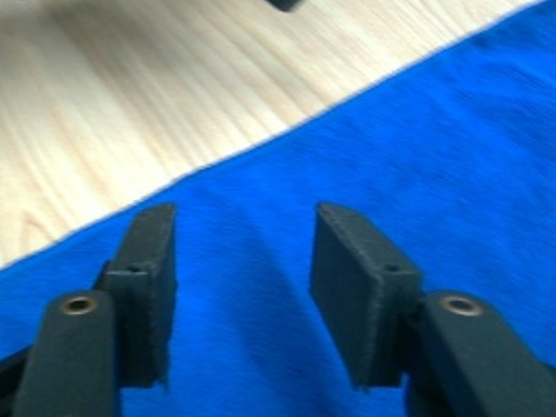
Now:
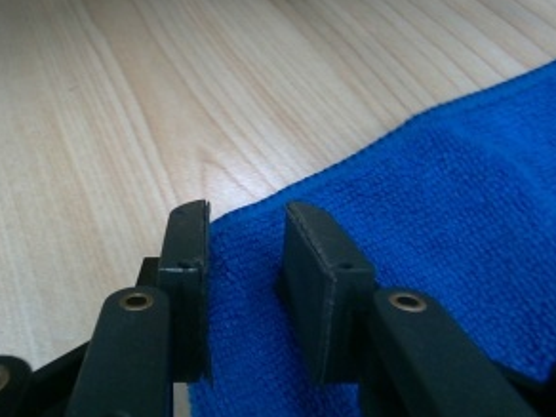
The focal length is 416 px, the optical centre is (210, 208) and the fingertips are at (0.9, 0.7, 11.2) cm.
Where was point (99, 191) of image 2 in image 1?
out of view
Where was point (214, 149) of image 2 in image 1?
[36, 211]
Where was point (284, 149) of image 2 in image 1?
[92, 207]
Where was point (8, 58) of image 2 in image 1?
out of view
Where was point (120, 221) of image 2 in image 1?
out of view
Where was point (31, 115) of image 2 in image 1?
out of view
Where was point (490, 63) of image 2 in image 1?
[264, 125]
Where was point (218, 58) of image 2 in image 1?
[49, 129]
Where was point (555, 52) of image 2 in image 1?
[311, 114]
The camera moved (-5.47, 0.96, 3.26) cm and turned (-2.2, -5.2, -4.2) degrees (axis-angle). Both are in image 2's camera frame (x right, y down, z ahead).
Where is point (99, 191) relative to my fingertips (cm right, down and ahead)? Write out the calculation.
Same point in image 1: out of view, so can't triangulate
Depth ≈ 13.4 cm
Right of the camera = (x - centre x) * depth / focal length = (99 - 210) * 13.4 / 416 = -3.6 cm
Down from the camera = (y - centre y) * depth / focal length = (191 - 208) * 13.4 / 416 = -0.5 cm
Offset = (right, down, depth) - fingertips = (-3.6, -0.5, 13.4) - (0.9, 0.7, 11.2) = (-4.5, -1.2, 2.2) cm
Between the fingers? no
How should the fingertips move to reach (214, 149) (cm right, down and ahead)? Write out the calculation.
Same point in image 1: (36, 211)
Lens distortion: small
Without the rotation = (36, 211) rotated by (2.2, 5.2, 4.2) degrees = (79, 184)
Parallax in x = 79 - 214 = -135 px
Pixels from centre = 79 - 210 = -131 px
Depth = (focal length * move right - pixels from centre * move ahead) / parallax = (416 * (-5.47) - (-131) * 3.26) / (-135) = (-2275.52 - (-427.06)) / (-135) = -1848.46 / (-135) = 13.7 cm
Right of the camera = (x - centre x) * depth / focal length = (214 - 210) * 13.7 / 416 = 0.1 cm
Down from the camera = (y - centre y) * depth / focal length = (149 - 208) * 13.7 / 416 = -1.9 cm
Offset = (right, down, depth) - fingertips = (0.1, -1.9, 13.7) - (0.9, 0.7, 11.2) = (-0.8, -2.6, 2.5) cm
Between the fingers? no
